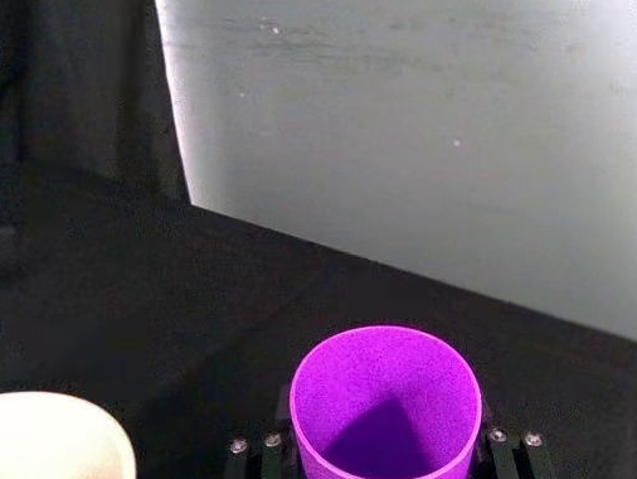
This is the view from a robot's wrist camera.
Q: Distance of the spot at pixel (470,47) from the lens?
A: Somewhere near 62.2 centimeters.
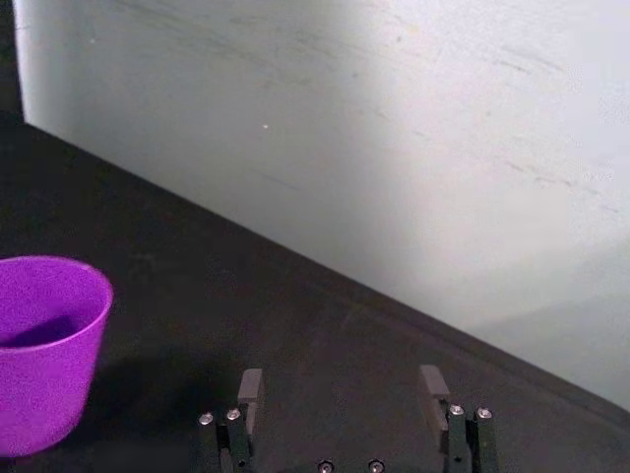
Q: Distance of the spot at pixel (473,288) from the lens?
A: Somewhere near 69.5 centimeters.
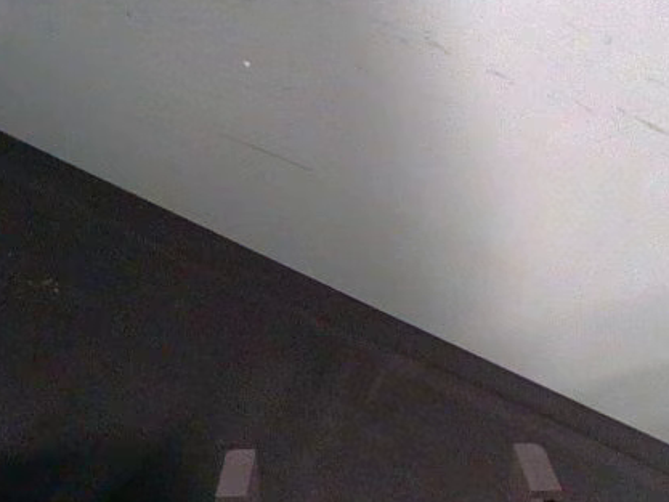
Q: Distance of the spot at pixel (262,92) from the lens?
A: Somewhere near 71.0 centimeters.
